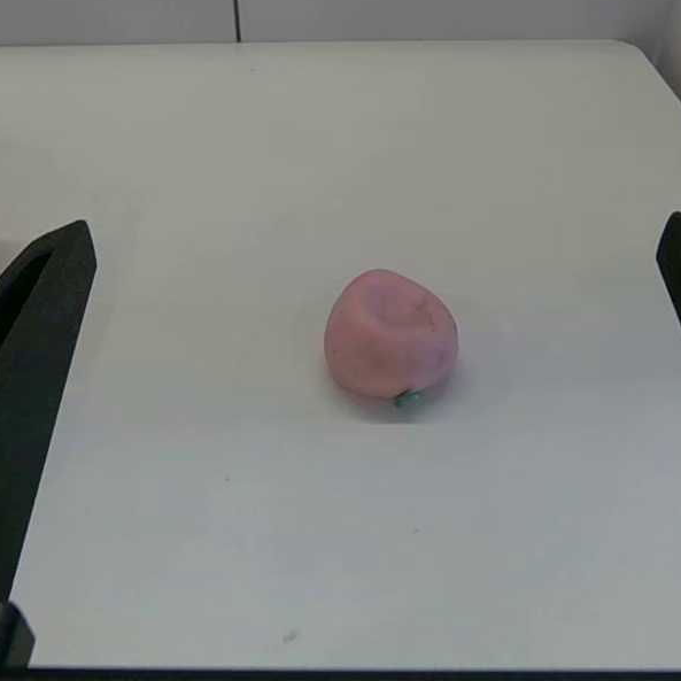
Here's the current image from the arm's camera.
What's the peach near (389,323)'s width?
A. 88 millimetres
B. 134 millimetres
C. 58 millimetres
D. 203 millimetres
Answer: C
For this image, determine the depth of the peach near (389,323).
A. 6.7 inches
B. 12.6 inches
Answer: B
